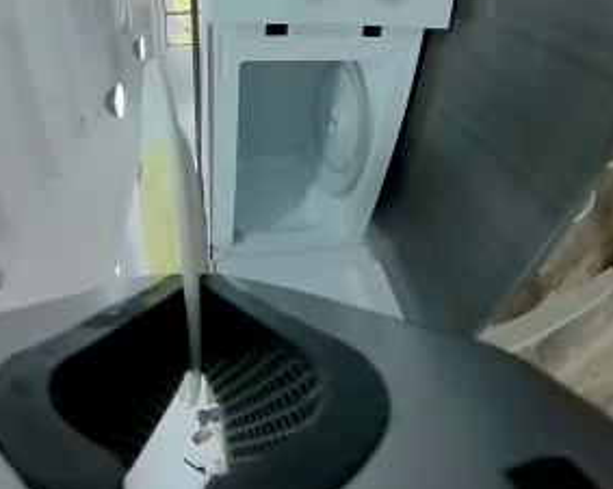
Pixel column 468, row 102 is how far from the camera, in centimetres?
approx. 31.9 centimetres

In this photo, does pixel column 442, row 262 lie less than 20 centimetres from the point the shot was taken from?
no

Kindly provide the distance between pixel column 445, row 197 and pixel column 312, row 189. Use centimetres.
approx. 26.7 centimetres

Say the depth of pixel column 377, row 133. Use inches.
approx. 16.5 inches

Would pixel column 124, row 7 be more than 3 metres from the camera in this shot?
yes

